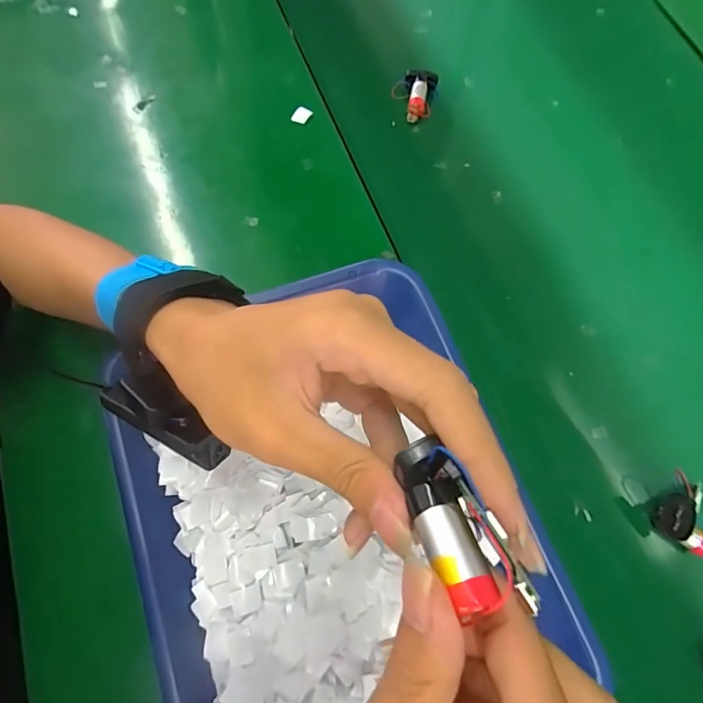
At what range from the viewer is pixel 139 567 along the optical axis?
0.959ft

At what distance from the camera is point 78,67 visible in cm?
46.5

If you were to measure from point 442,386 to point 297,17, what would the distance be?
0.81 meters

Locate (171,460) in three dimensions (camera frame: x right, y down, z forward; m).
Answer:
(-0.127, 0.076, 0.323)

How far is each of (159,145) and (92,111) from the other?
3.09 inches

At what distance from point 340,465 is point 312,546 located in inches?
7.50

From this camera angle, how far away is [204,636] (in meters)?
0.29

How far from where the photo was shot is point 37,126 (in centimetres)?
43.7

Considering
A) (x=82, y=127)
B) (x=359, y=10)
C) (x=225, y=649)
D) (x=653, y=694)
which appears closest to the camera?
(x=225, y=649)

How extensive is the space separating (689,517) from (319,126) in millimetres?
443

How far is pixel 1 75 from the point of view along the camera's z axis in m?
0.45

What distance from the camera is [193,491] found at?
32.3cm

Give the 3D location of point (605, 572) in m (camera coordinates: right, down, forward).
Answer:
(0.205, 0.179, 0.382)

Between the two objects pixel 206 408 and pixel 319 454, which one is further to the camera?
pixel 206 408

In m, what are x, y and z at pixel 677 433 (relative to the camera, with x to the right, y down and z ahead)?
(0.268, 0.068, 0.391)

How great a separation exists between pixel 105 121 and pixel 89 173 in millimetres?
60

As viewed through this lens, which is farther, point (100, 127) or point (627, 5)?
point (627, 5)

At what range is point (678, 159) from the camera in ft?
1.50

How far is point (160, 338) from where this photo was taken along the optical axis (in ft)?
0.64

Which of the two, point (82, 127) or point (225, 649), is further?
point (82, 127)

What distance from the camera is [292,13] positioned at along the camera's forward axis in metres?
0.72

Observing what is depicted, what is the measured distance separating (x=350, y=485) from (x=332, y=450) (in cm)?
1.3

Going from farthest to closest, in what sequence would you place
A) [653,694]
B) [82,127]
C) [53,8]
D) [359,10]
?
[359,10] → [53,8] → [82,127] → [653,694]
